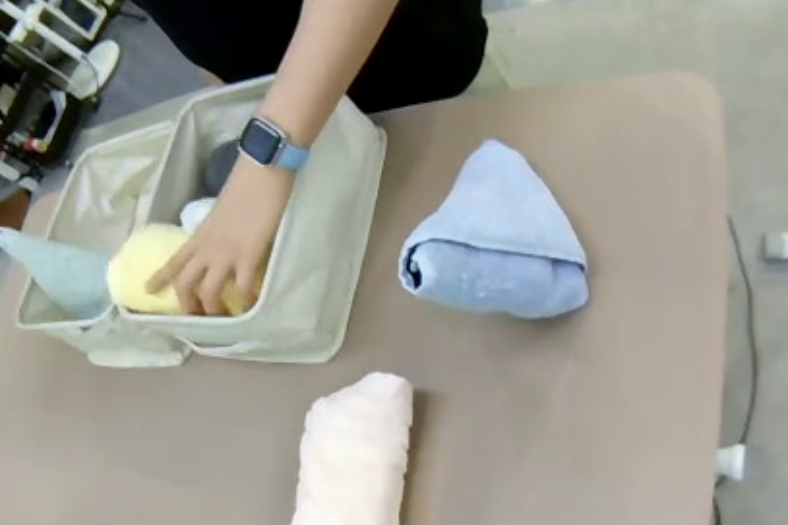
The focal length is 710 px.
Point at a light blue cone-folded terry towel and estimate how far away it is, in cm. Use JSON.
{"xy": [500, 248], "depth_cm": 51.1}
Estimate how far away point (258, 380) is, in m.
0.771
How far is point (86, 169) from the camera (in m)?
0.935
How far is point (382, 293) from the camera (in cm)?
71.3
